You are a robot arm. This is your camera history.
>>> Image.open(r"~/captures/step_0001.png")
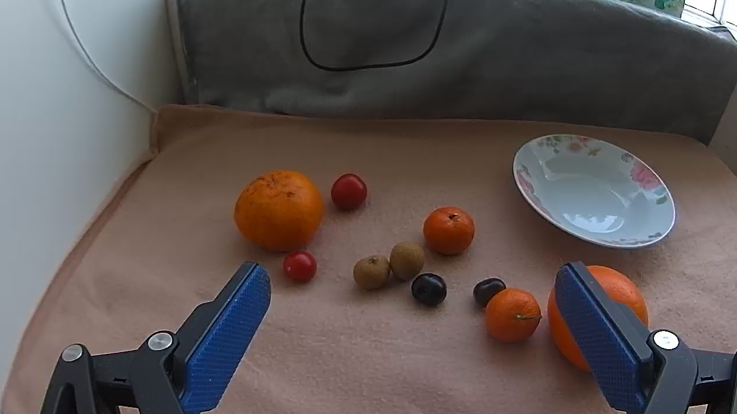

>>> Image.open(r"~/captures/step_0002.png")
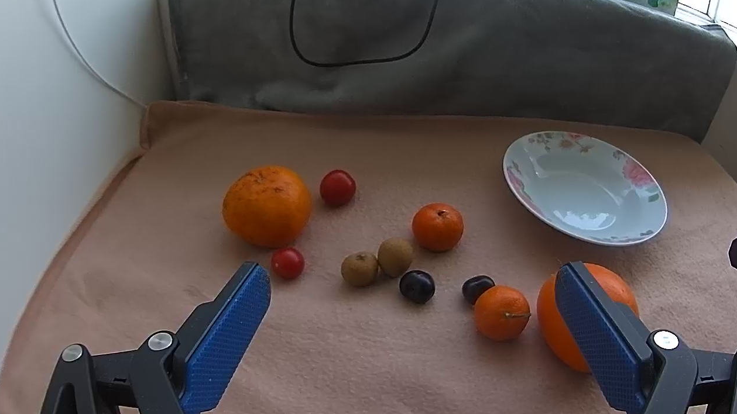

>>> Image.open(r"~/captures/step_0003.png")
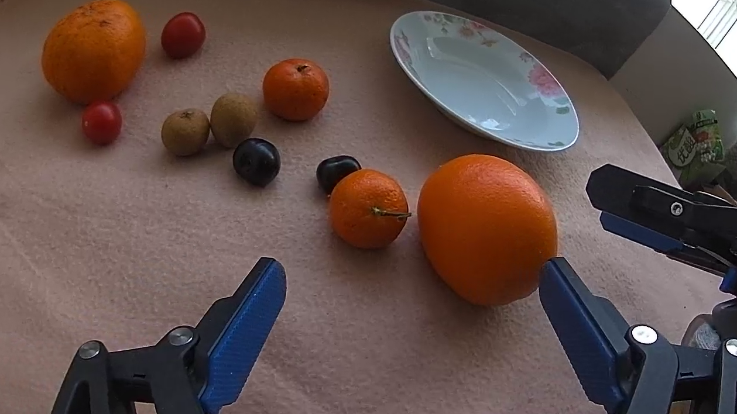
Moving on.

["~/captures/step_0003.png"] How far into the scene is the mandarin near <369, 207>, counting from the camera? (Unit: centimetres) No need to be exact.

15 centimeters

